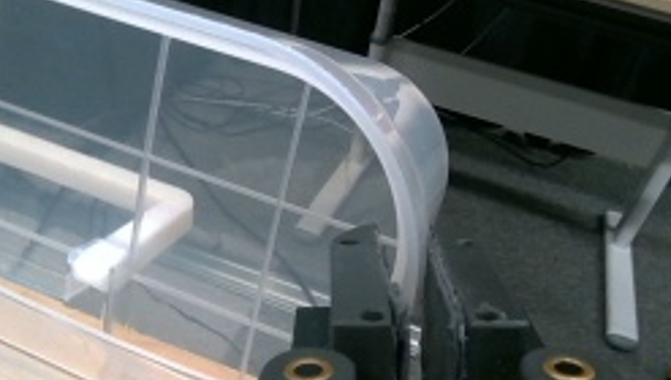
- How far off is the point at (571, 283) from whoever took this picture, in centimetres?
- Approximately 146.8 centimetres
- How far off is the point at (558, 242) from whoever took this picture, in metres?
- Approximately 1.589 metres
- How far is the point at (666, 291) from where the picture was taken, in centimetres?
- Approximately 148.9 centimetres
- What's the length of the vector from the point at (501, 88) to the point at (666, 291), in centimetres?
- Approximately 68.3 centimetres
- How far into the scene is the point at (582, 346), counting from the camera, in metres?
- Approximately 1.313 metres
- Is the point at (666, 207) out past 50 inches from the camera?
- Yes
